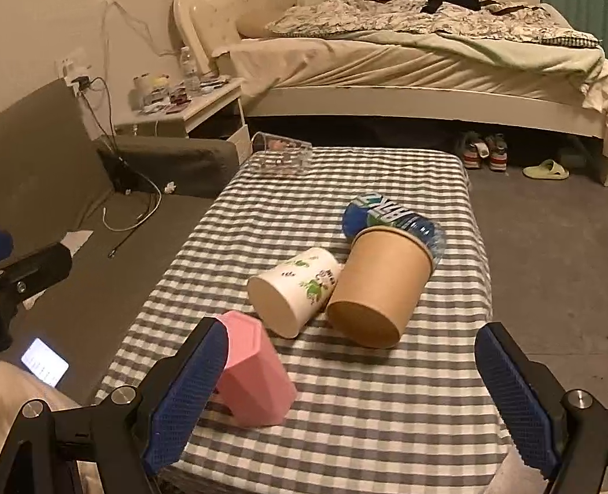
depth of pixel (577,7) 172.1 centimeters
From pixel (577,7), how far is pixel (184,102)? 298.3 centimeters
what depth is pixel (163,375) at 8.8 centimeters
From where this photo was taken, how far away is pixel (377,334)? 31.2 centimeters
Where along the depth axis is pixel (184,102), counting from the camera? 123.8 centimeters
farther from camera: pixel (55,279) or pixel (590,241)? pixel (590,241)
